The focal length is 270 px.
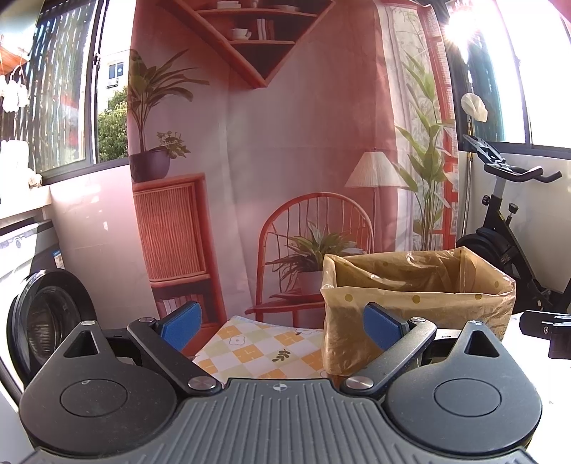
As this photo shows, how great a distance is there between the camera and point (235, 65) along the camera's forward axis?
2.092 feet

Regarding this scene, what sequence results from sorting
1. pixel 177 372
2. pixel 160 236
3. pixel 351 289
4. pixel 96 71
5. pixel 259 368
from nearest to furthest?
pixel 177 372, pixel 351 289, pixel 259 368, pixel 160 236, pixel 96 71

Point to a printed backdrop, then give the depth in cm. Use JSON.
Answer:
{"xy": [285, 142], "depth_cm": 73.4}

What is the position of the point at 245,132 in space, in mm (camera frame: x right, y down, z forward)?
(-97, -301, 696)

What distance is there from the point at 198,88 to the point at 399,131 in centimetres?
68.2

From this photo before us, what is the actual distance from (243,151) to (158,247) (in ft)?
1.168

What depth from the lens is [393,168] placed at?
0.855 meters

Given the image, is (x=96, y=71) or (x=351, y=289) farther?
(x=96, y=71)

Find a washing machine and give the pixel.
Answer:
(46, 321)

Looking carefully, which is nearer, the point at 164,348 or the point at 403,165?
the point at 164,348

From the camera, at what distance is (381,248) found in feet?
3.021

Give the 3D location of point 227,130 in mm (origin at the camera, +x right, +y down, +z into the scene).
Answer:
(-144, -303, 681)

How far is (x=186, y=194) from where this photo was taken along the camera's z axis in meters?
0.682

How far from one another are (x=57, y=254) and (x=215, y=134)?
862mm

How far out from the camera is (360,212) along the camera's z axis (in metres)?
0.856

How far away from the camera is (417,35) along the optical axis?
29.98 inches

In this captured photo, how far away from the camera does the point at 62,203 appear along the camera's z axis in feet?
2.816

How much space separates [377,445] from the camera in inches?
1.53

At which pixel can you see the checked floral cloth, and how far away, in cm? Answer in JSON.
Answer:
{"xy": [264, 346], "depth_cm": 58.9}

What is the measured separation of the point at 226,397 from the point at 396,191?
954 mm
